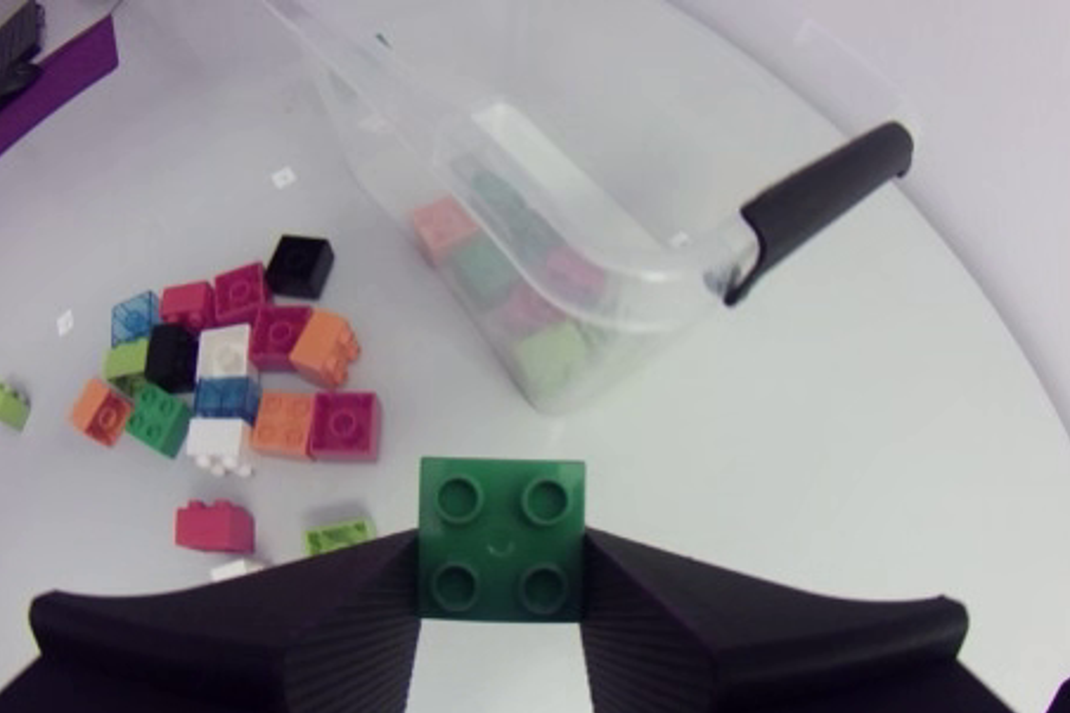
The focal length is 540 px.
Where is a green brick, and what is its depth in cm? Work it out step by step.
Pixel: (500, 538)
Edge pixels: (499, 622), (503, 461)
Span in pixels = sqrt((503 - 499)^2 + (622 - 461)^2) = 161 px
Actual span: about 2.9 cm
Depth = focal length * actual span / span in pixels = 540 * 2.9 / 161 = 9.7 cm
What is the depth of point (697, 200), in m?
0.281
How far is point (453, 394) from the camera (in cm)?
28.6
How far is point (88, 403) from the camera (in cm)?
24.2
